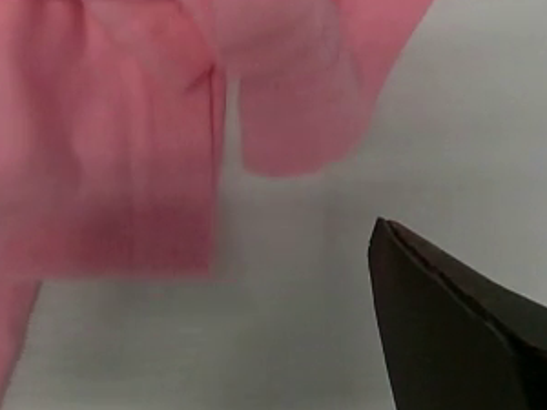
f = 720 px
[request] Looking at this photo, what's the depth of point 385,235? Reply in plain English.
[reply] In this image, the depth of point 385,235 is roughly 0.144 metres.
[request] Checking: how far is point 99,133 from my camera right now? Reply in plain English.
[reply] The distance between the camera and point 99,133 comes out to 0.199 metres.
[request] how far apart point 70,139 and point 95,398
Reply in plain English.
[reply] From point 70,139 to point 95,398 it is 0.084 metres.
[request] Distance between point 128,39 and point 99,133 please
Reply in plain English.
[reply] The distance from point 128,39 to point 99,133 is 0.028 metres.
